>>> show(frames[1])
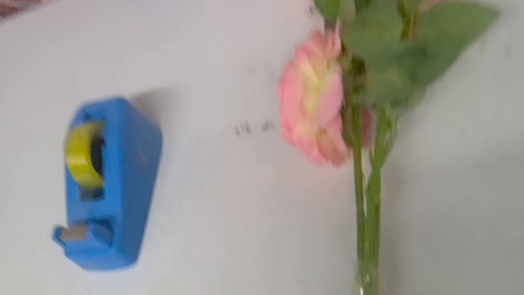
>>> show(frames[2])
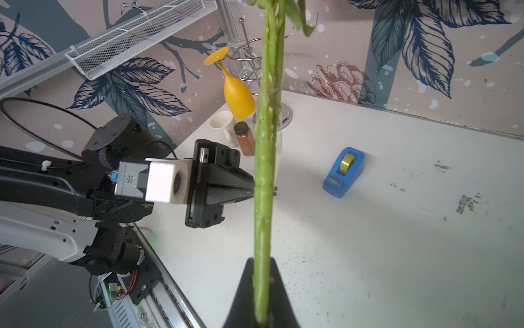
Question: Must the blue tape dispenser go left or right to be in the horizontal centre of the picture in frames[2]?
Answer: left

